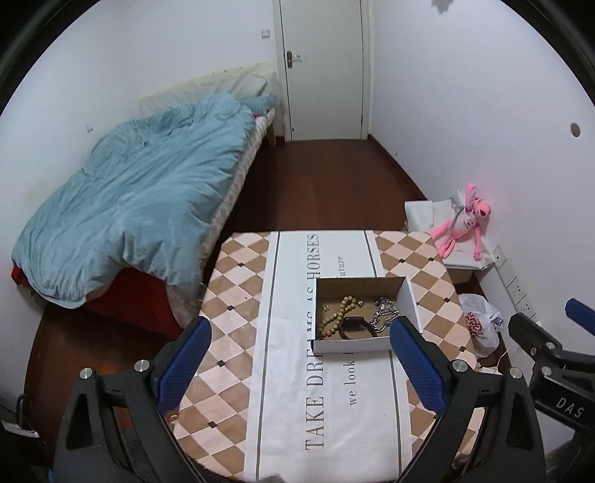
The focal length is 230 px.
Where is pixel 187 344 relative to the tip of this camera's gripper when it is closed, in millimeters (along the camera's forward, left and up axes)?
(-45, 49, -6)

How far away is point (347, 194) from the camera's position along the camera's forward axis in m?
1.539

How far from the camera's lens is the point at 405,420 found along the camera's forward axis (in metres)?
0.270

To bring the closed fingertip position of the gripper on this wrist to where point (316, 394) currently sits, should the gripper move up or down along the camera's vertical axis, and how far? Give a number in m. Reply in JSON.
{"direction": "down", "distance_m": 0.201}

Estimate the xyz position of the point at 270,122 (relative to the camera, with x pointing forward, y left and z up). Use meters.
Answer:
(1.652, 0.236, 1.077)

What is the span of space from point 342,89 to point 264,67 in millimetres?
833

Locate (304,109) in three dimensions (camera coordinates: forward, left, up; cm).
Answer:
(207.5, -5.5, 152.2)

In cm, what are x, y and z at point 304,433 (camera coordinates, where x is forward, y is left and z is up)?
(27.8, -0.9, -28.7)

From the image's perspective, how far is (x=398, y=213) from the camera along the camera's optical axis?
1.378m

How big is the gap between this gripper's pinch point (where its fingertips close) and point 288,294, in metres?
0.345

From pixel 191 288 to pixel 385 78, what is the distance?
7.090 ft

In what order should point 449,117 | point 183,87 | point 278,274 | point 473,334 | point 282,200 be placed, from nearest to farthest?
point 278,274
point 473,334
point 449,117
point 282,200
point 183,87

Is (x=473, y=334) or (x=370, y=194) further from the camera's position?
(x=370, y=194)

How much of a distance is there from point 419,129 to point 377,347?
1.487 meters

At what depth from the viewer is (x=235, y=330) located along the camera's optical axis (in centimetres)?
41.5

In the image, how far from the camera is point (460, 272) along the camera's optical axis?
0.816 m

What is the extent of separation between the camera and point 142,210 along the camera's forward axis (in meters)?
0.454

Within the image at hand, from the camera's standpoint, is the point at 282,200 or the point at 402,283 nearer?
the point at 402,283

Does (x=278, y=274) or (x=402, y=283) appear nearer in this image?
(x=402, y=283)

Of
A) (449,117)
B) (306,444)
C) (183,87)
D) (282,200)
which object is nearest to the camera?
(306,444)

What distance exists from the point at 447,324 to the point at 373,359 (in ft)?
0.593

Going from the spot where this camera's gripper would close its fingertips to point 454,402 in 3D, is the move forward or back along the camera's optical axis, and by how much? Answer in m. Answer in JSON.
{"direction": "back", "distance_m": 0.082}

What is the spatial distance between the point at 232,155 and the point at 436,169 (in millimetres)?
1149

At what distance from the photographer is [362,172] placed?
1773mm

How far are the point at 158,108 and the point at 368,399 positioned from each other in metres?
2.811

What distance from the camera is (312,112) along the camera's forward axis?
2.106 m

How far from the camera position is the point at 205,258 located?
612 millimetres
